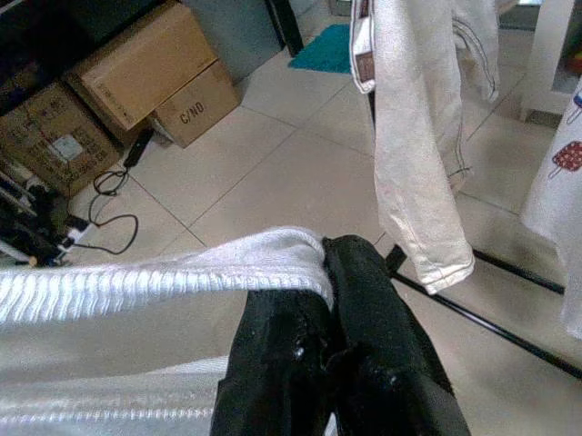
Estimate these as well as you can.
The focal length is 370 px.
| shallower of the spot at pixel [270, 303] and the spot at pixel [180, 234] | the spot at pixel [270, 303] |
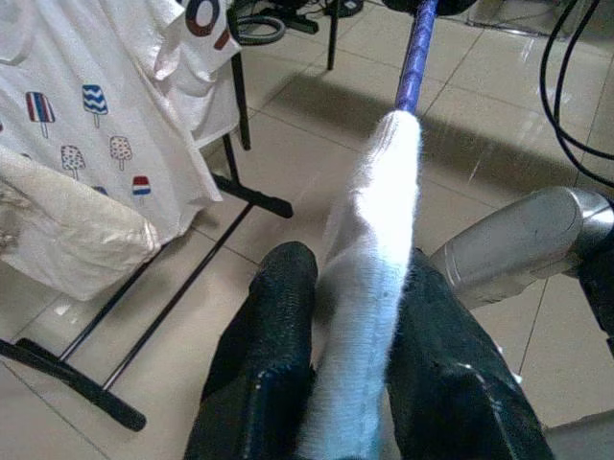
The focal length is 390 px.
| shallower of the spot at pixel [352, 326] and the spot at pixel [245, 210] | the spot at pixel [352, 326] |
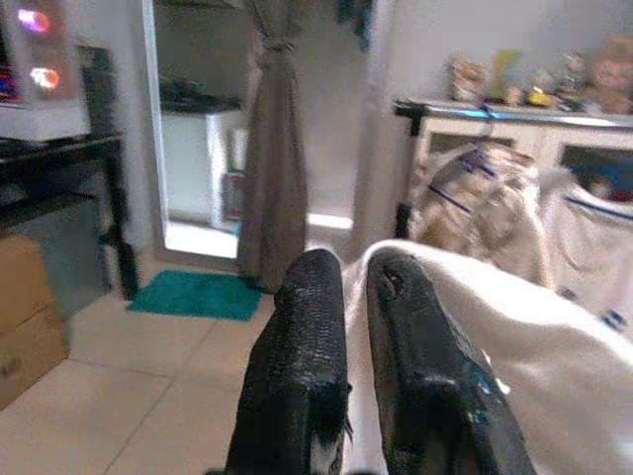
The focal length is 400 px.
| shallower of the spot at pixel [531, 226] and the spot at pixel [557, 238] | the spot at pixel [531, 226] |
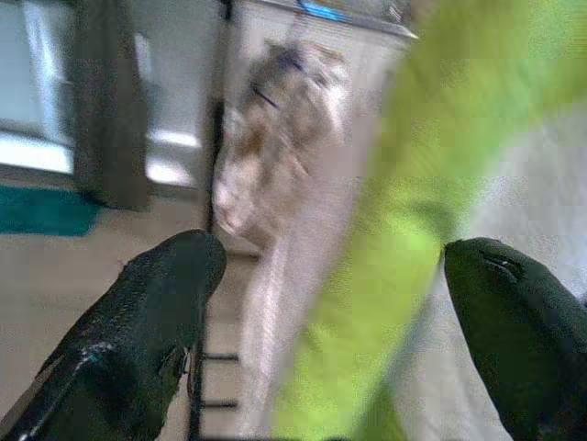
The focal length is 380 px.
| shallower of the spot at pixel [560, 392] and the spot at pixel [256, 141] | the spot at pixel [560, 392] |
